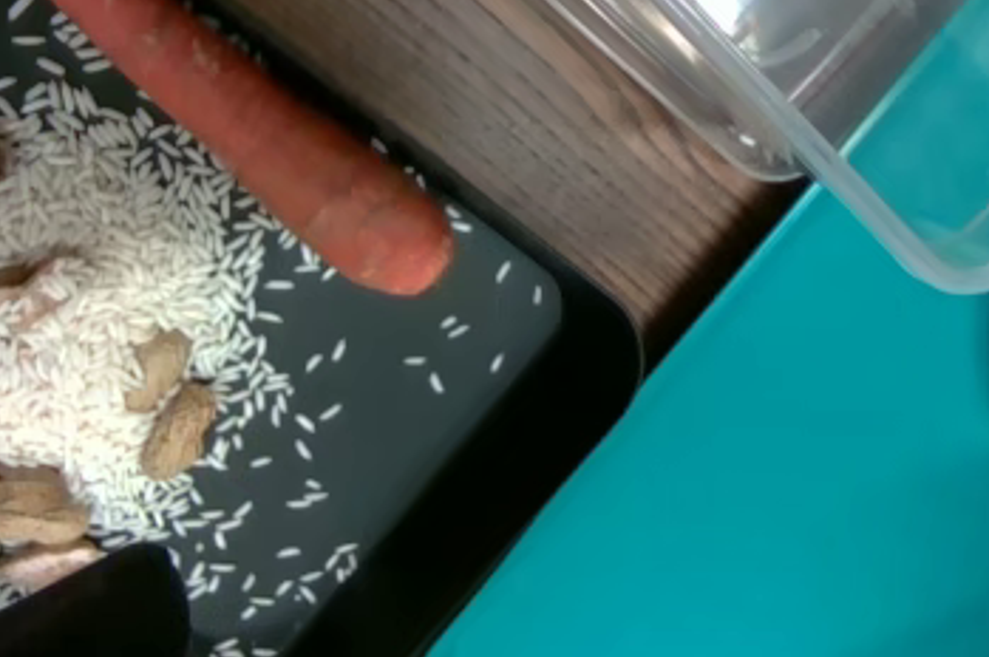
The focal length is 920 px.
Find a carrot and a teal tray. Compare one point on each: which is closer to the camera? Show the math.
Carrot: pixel (330, 191), depth ≈ 21.2 cm
Teal tray: pixel (766, 604), depth ≈ 34.1 cm
Compare the depths: 21.2 < 34.1
Closer: carrot
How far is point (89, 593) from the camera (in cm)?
8.0
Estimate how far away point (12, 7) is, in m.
0.20
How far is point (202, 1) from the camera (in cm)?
21.1
